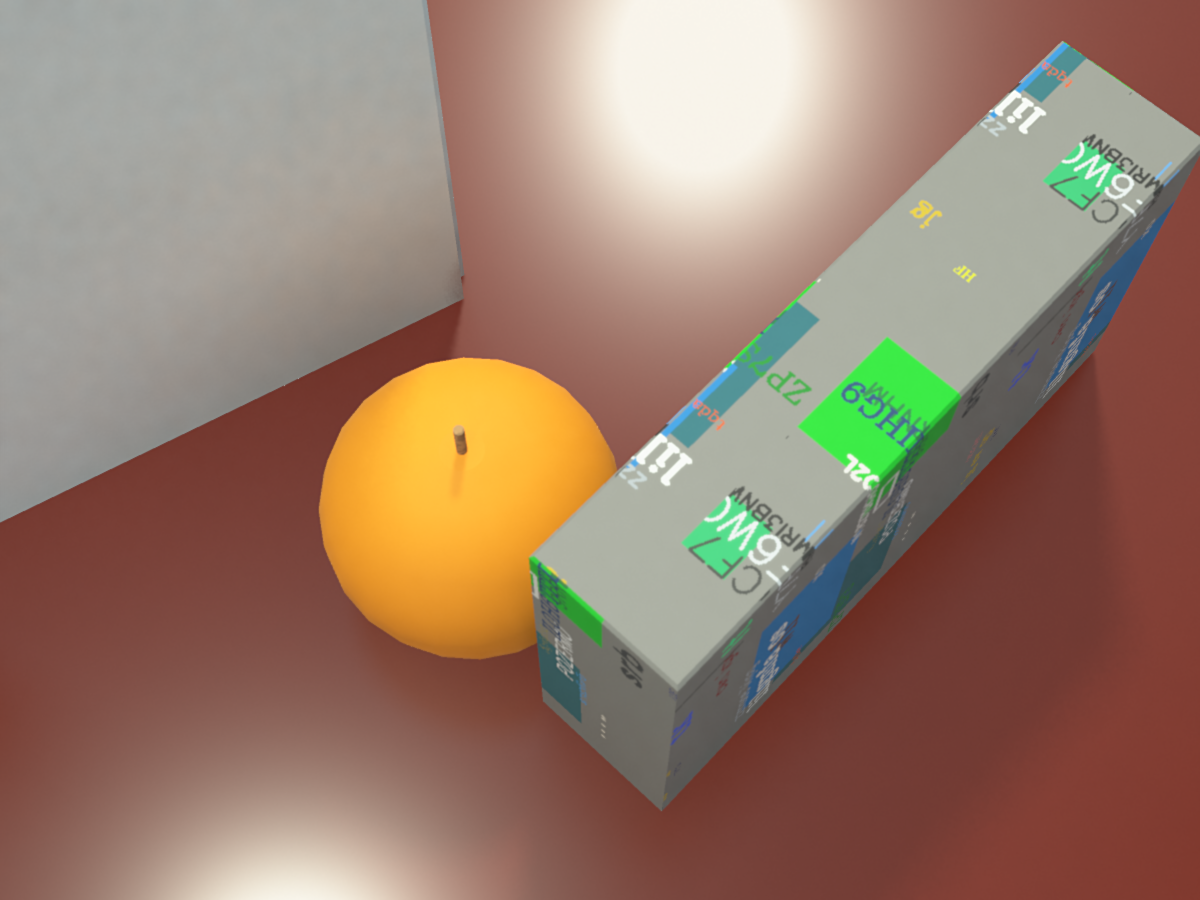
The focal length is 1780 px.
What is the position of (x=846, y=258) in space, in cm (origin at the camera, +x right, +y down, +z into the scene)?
(5.2, -4.0, 37.2)

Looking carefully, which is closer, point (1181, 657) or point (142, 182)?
point (142, 182)

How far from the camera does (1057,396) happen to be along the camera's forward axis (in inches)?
18.41

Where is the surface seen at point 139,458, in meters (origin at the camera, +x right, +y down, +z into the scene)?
(-0.119, 0.002, 0.460)

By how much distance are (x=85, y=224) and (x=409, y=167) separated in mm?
79

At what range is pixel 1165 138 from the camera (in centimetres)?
38.4

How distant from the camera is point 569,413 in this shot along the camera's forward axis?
405 mm

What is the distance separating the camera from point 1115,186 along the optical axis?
37.9 centimetres

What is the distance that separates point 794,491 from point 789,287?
0.142 meters

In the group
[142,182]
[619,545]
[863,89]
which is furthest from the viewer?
[863,89]

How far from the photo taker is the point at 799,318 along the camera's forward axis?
366 millimetres

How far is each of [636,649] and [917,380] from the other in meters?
0.081

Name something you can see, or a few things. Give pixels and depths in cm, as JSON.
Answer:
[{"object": "box", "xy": [850, 423], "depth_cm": 35.6}]

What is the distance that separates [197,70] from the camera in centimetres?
35.0

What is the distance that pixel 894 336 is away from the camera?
364 mm

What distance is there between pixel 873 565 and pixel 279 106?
0.172 metres

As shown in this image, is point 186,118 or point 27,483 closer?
point 186,118

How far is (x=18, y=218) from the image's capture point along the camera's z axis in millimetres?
359
